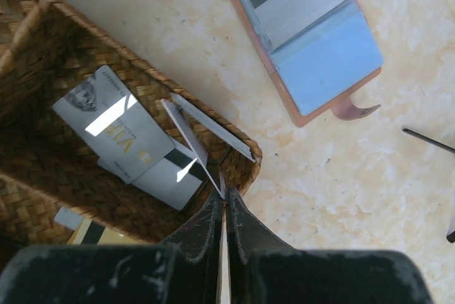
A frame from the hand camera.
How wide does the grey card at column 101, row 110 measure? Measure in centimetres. 5.4 centimetres.
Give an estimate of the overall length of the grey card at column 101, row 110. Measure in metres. 0.085 metres.
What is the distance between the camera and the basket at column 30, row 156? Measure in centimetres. 17.9 centimetres.
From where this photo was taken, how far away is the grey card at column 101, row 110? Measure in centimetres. 21.9 centimetres.
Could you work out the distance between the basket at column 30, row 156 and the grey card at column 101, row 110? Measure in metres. 0.061 metres.
